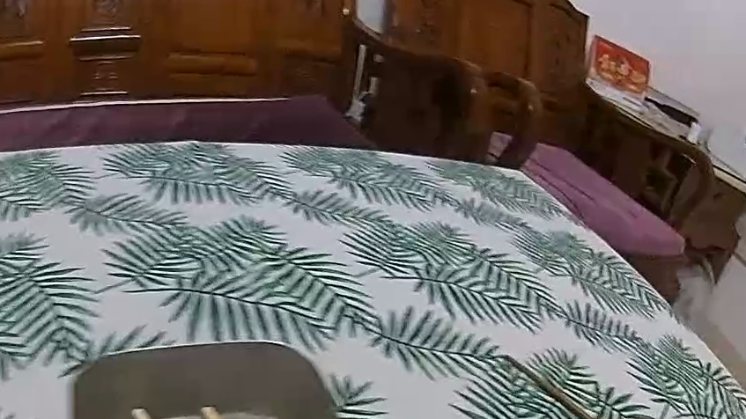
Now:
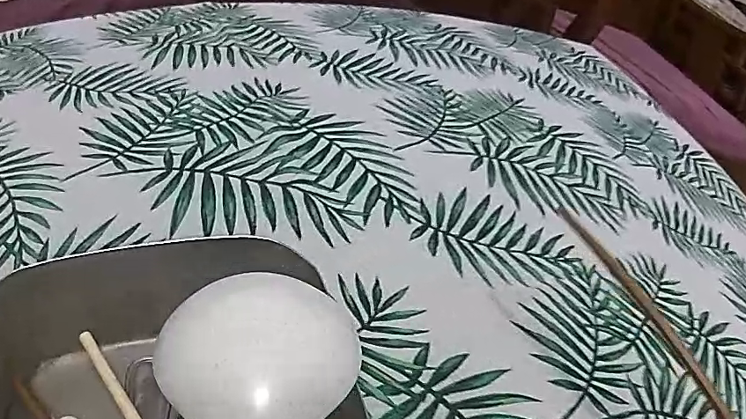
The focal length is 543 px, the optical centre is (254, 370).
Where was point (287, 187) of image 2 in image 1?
[275, 307]
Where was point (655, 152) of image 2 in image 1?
[572, 262]
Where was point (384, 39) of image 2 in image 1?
[343, 178]
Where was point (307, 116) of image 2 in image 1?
[286, 249]
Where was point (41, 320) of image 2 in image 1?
[120, 399]
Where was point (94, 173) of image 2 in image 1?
[120, 290]
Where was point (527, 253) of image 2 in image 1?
[460, 353]
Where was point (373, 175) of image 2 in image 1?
[340, 298]
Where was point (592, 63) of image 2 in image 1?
[520, 188]
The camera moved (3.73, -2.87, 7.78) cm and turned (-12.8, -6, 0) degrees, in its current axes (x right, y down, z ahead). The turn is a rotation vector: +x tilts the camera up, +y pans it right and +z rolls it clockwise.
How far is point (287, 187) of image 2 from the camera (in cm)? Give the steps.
Match in image 1: (275, 307)
Lens distortion: too large to triangulate
Depth by eye ≈ 29.2 cm
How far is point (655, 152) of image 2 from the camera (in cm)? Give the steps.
Match in image 1: (572, 262)
Lens distortion: too large to triangulate
Depth by eye ≈ 38.2 cm
